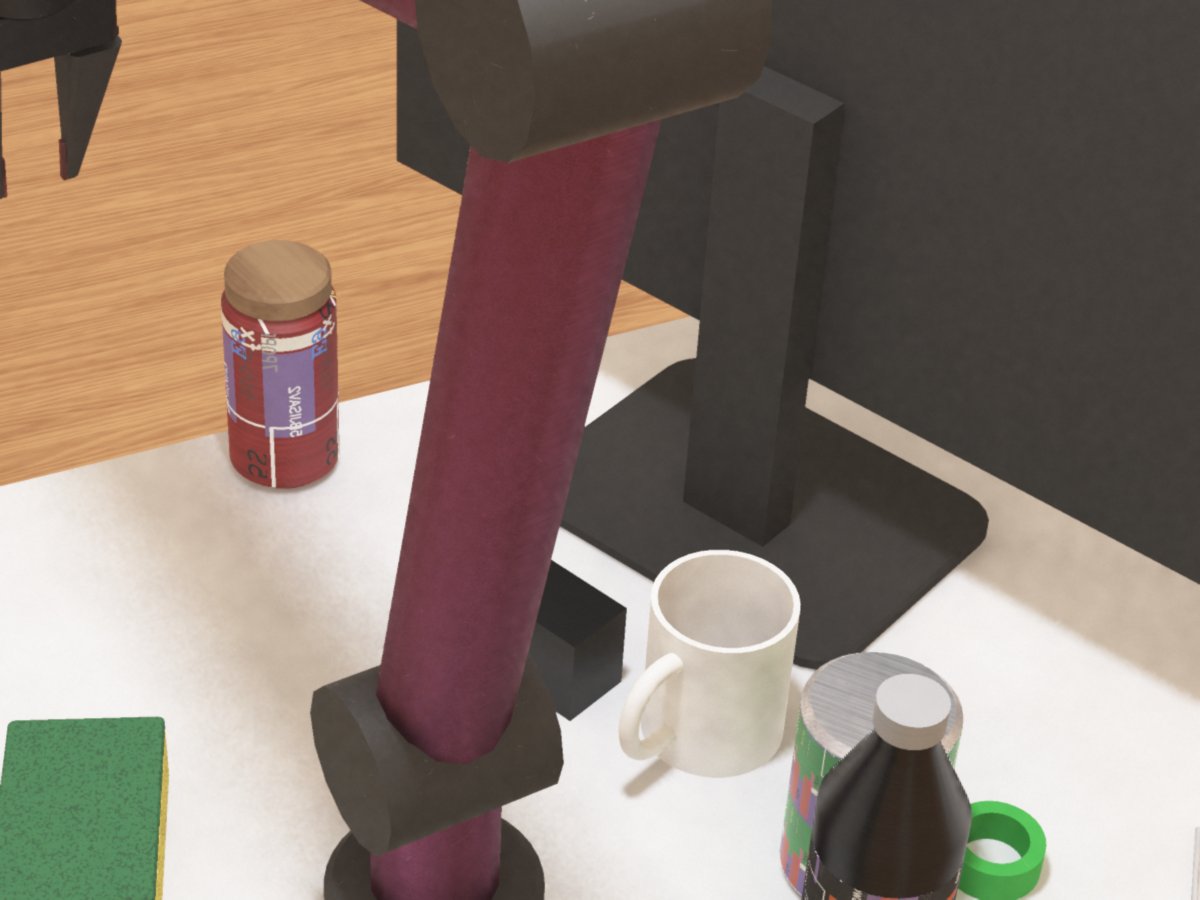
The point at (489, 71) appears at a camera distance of seventy-eight centimetres.
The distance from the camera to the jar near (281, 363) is one hundred thirty-seven centimetres.
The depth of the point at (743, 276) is one hundred thirty-one centimetres.
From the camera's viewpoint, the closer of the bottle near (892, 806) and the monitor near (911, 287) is the bottle.
